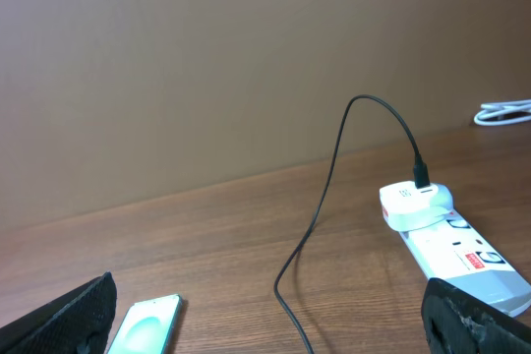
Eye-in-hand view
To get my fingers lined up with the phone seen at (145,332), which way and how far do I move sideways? left by 134 mm
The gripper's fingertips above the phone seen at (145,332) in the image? yes
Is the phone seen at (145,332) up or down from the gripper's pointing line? down
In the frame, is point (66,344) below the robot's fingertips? yes
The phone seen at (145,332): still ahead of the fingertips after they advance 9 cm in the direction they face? yes
